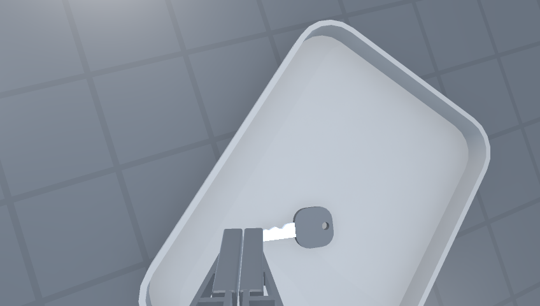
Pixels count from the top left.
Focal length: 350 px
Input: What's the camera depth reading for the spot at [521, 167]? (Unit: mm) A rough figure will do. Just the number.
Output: 224
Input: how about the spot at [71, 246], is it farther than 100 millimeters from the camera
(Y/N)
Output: Y
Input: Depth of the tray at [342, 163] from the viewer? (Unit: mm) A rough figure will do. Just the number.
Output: 194
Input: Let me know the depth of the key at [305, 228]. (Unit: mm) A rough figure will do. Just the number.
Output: 182
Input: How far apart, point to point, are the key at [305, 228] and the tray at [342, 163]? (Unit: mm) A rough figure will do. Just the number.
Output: 41
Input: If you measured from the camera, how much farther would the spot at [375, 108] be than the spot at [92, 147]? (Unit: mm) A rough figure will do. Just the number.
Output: 32
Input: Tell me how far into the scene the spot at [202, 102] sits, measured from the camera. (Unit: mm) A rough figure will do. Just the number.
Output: 183
